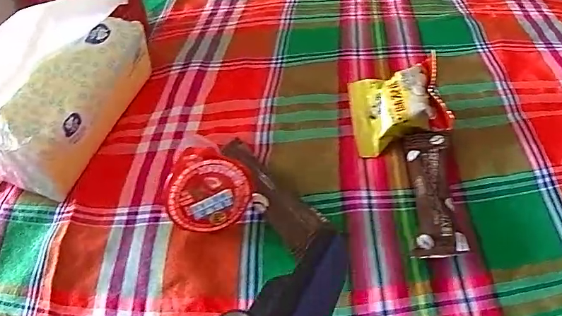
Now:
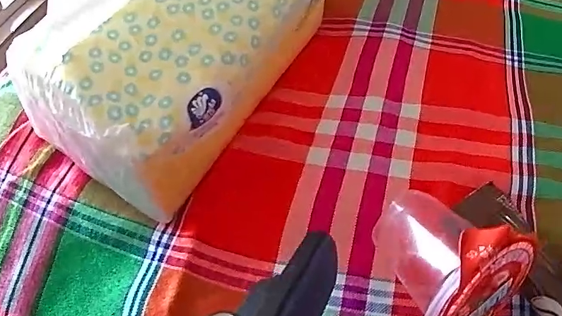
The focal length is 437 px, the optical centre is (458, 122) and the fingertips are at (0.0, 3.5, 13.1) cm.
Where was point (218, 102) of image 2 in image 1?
[80, 121]
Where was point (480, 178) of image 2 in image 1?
[234, 138]
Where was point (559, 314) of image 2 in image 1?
[264, 204]
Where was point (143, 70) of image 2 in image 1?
[40, 110]
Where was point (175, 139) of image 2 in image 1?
[58, 142]
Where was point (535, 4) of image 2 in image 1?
[305, 20]
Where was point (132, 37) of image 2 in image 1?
[33, 95]
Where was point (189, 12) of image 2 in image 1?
[61, 76]
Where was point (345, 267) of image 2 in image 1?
[151, 201]
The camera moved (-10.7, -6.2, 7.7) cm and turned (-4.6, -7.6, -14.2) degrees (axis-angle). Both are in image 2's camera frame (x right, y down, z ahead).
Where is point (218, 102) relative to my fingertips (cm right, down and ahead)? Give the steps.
Match in image 1: (80, 121)
Lens distortion: too large to triangulate
Depth by eye ≈ 13.3 cm
Right of the camera ≈ -8.2 cm
Down from the camera ≈ -0.7 cm
From the fingertips = (right, down, depth) - fingertips = (-8.2, -0.7, 13.3) - (0.0, 3.5, 13.1) = (-8.2, -4.2, 0.2) cm
Would closing now pinch that exact spot? no
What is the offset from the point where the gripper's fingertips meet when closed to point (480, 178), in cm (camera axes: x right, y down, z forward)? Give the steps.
Match in image 1: (234, 138)
Lens distortion: too large to triangulate
Depth by eye ≈ 17.6 cm
Right of the camera = (x - centre x) · depth / focal length = (480 - 458) · 17.6 / 437 = 0.9 cm
Down from the camera = (y - centre y) · depth / focal length = (178 - 122) · 17.6 / 437 = 2.3 cm
From the fingertips = (right, down, depth) - fingertips = (0.9, 2.3, 17.6) - (0.0, 3.5, 13.1) = (0.9, -1.2, 4.5) cm
Would closing now pinch that exact spot? no
